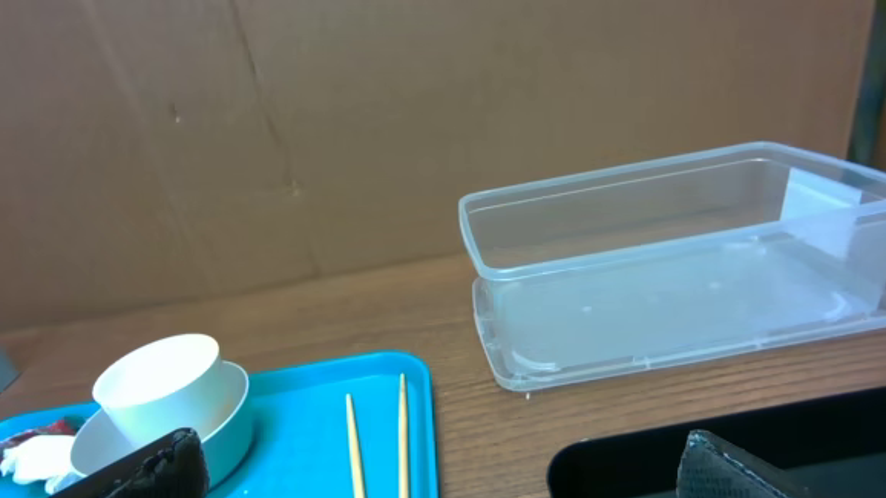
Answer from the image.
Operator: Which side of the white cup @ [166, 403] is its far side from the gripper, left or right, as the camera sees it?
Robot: left
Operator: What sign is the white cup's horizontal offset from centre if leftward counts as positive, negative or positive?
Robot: positive
